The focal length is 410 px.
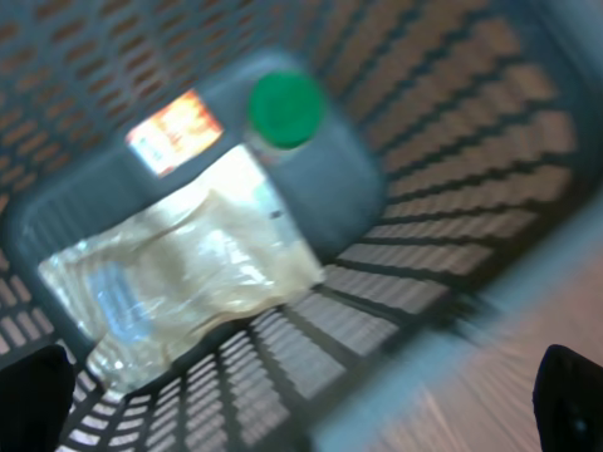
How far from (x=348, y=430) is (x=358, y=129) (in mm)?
327

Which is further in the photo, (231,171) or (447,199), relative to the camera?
(231,171)

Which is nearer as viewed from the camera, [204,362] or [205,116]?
[204,362]

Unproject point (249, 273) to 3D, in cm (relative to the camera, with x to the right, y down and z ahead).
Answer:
(-5.0, 4.5, 38.6)

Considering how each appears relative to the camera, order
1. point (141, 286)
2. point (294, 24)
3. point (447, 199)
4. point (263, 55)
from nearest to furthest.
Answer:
point (447, 199) < point (141, 286) < point (294, 24) < point (263, 55)

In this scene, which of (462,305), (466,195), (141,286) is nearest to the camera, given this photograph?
(462,305)

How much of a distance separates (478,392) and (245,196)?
355 millimetres

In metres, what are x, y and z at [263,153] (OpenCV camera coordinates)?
(-0.038, -0.070, 0.399)

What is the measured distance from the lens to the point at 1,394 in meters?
0.068

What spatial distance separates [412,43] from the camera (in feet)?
1.019

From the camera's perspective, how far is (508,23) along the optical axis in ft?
0.808

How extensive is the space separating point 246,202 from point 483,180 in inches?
8.23

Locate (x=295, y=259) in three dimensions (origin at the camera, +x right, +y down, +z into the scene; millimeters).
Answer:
(-6, 32, 390)

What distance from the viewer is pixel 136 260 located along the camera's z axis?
0.373m

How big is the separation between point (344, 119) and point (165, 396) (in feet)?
1.066

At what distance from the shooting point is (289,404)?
20.8 cm

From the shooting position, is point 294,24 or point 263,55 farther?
point 263,55

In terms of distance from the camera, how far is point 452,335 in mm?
188

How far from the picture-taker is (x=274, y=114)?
35.3 centimetres

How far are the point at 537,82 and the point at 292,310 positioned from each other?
0.787 ft

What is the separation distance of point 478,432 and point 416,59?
41.8cm

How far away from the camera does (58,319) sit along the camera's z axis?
36.4cm

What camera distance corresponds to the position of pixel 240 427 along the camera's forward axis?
216 millimetres
